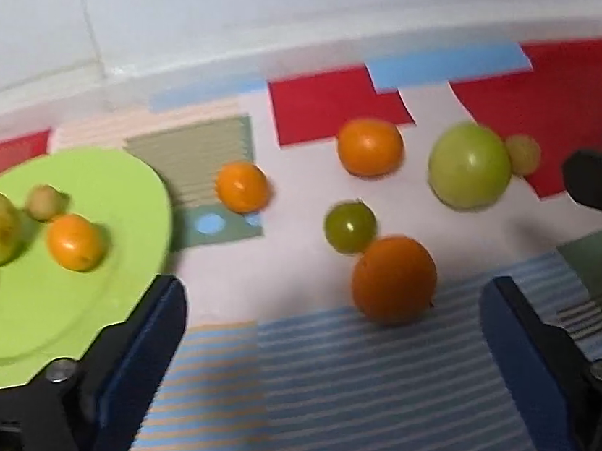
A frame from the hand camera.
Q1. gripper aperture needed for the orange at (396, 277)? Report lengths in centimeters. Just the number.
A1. 3.8

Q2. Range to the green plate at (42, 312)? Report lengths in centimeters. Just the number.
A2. 20.6

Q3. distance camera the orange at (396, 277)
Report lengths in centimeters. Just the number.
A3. 18.5

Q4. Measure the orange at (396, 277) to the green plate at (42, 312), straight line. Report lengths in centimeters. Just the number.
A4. 19.9

